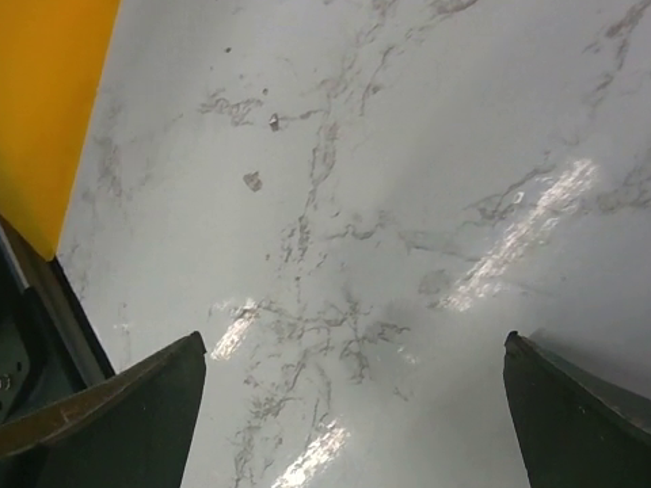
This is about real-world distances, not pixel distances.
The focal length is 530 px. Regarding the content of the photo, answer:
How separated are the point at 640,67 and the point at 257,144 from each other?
13.9cm

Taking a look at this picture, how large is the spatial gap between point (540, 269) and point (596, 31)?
65 mm

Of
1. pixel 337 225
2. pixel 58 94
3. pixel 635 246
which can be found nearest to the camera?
pixel 635 246

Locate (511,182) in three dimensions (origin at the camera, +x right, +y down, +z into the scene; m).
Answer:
(0.055, -0.018, 0.153)

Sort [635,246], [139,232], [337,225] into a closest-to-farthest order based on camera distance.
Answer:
[635,246], [337,225], [139,232]

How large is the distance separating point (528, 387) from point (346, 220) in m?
0.089

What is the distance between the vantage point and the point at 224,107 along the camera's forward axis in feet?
0.764

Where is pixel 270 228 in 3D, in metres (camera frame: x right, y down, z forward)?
(-0.022, -0.006, 0.214)

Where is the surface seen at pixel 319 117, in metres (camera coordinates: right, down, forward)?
(-0.002, -0.046, 0.199)

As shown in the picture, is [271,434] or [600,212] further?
[271,434]

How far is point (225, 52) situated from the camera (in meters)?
0.233

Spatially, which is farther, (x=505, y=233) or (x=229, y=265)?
(x=229, y=265)

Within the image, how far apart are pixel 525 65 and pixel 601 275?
0.064 metres

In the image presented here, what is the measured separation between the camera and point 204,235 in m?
0.239

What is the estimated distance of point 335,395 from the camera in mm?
191

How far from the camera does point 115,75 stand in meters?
0.286

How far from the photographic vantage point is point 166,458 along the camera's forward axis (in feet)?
0.393

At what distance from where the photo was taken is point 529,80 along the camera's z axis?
0.151 m

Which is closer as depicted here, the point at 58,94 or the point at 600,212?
the point at 600,212

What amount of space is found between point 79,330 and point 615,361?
0.930 ft

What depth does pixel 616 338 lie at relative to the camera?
0.133 m

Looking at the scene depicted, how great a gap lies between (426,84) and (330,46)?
4.5 cm

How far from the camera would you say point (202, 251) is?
0.240m
